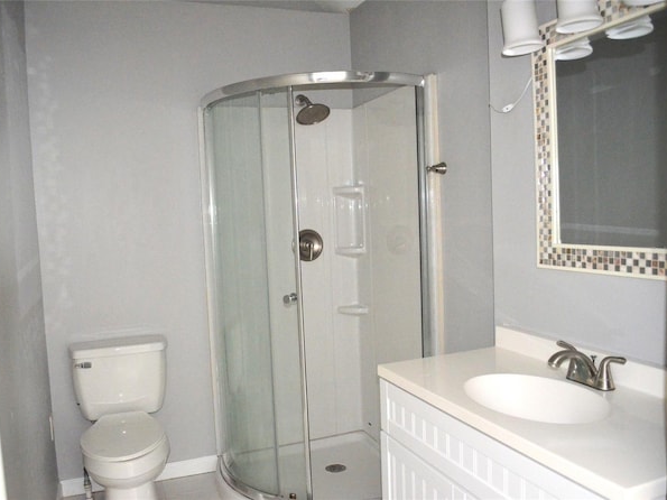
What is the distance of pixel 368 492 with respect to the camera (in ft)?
9.72

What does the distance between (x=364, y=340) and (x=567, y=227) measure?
1736 millimetres

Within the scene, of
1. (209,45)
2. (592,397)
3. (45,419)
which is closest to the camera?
(592,397)

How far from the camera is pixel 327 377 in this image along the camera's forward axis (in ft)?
11.5

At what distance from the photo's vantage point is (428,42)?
2.71m

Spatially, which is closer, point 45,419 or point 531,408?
point 531,408

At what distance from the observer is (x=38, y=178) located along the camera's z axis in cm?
296

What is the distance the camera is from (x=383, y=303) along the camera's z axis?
10.5 feet

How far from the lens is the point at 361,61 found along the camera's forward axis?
3419 millimetres

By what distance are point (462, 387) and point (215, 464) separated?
2066 millimetres

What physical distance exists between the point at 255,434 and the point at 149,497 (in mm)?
549

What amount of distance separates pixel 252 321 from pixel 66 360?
1.00m

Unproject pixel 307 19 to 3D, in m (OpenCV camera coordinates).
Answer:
(-0.15, -1.31, 3.43)

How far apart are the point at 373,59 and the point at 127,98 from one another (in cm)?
132

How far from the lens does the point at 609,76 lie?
5.73 ft

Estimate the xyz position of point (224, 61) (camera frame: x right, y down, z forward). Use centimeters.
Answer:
(-59, -103, 327)

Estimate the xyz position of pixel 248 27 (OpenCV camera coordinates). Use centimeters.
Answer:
(-47, -122, 330)

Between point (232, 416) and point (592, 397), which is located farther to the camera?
point (232, 416)

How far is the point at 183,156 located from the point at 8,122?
1.07 meters

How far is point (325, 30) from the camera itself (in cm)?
347

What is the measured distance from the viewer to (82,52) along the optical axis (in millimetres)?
3014

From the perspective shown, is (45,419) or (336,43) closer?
(45,419)

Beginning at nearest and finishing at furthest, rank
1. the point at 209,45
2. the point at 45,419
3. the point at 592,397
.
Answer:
the point at 592,397 < the point at 45,419 < the point at 209,45
